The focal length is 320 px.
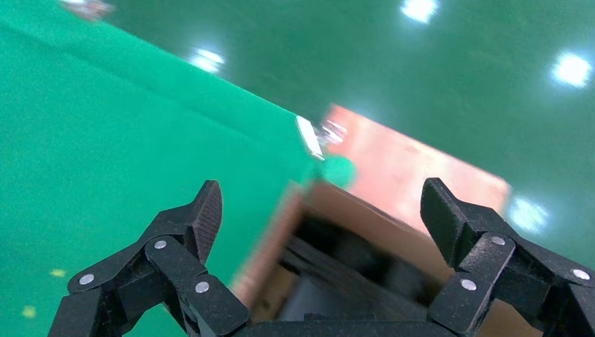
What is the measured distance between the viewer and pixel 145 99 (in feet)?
1.803

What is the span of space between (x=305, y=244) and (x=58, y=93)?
496mm

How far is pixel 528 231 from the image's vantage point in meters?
0.474

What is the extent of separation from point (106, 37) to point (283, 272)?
518 millimetres

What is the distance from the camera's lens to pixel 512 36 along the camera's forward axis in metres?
0.544

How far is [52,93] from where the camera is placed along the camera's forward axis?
1.811 feet

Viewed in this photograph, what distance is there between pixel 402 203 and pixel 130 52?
53.6 centimetres

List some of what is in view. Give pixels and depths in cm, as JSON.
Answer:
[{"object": "blurred carton", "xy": [414, 174], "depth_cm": 50.3}]

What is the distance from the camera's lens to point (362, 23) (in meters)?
0.569

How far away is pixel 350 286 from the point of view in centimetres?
47.5

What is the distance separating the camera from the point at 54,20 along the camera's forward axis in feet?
1.917

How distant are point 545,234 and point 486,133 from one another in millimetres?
175

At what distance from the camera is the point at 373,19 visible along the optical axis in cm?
57.0

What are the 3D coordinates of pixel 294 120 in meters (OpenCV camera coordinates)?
(-0.005, -0.080, 0.536)

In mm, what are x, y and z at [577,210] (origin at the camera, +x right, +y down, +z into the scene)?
(428, 64, 476)
